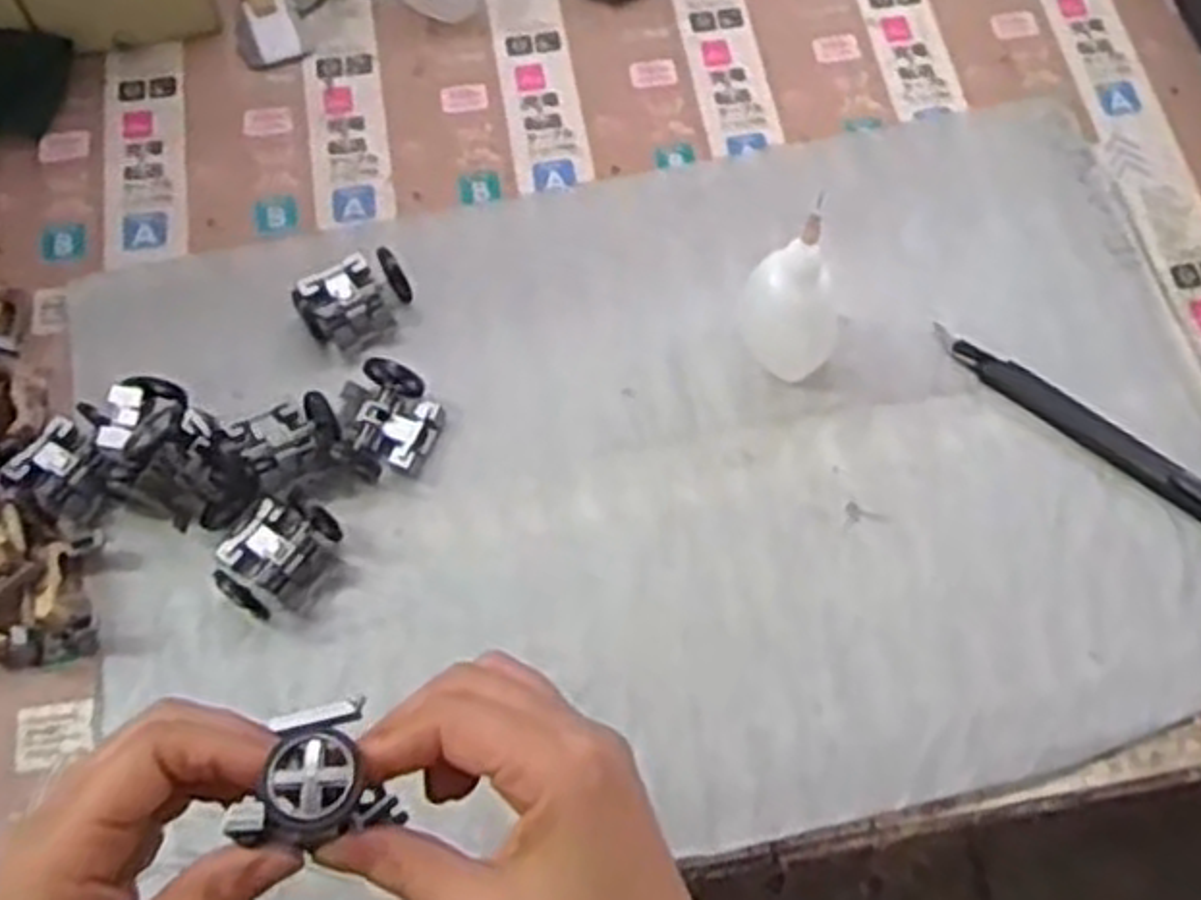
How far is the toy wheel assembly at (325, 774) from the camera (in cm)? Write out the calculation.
Edges: (224, 835), (385, 787)
Real span ≈ 4.6 cm
Span in the image = √((385 - 224)² + (835 - 787)²) = 168 px
Focal length ≈ 1270 px
Distance = focal length × real span / span in the image = 1270 × 4.6 / 168 = 34.8 cm
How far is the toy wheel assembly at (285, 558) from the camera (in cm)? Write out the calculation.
Edges: (321, 506), (234, 603)
Real span ≈ 5.3 cm
Span in the image = √((321 - 234)² + (603 - 506)²) = 130 px
Distance = focal length × real span / span in the image = 1270 × 5.3 / 130 = 51.8 cm
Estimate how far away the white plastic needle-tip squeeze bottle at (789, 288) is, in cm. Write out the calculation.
Edges: (822, 193), (789, 383)
Real span ≈ 8.0 cm
Span in the image = √((822 - 789)² + (383 - 193)²) = 193 px
Distance = focal length × real span / span in the image = 1270 × 8.0 / 193 = 52.6 cm
